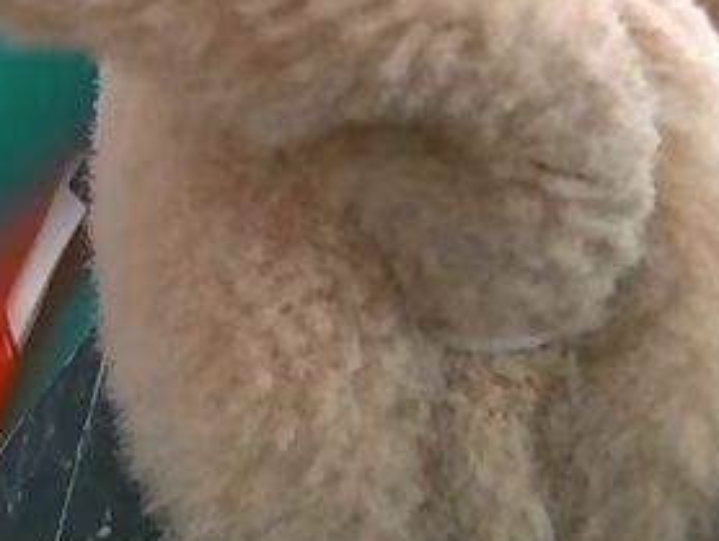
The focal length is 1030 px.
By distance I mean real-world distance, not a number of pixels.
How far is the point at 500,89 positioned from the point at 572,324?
0.63 inches

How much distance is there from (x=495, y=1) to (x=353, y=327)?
0.021 m

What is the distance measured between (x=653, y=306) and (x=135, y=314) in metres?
0.032

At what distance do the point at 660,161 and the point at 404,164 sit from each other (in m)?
0.018

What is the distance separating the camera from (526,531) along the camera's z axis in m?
0.064

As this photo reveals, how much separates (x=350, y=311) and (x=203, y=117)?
0.015 metres

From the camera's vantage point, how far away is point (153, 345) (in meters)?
0.064

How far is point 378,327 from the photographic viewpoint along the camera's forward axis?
0.204 feet

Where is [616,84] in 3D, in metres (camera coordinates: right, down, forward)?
(0.015, -0.011, 0.060)

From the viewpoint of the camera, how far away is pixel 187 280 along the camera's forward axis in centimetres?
6.2

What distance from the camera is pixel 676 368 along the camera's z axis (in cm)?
6.4

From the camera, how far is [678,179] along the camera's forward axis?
0.216ft

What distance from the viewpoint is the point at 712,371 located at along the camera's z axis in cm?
6.4

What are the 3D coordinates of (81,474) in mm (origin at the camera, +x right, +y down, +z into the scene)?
(-18, 13, 66)

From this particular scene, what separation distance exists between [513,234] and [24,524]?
3.5cm

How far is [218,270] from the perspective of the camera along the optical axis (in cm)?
6.2

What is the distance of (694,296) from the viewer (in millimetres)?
64

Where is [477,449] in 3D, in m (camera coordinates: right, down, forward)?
(0.007, 0.011, 0.064)
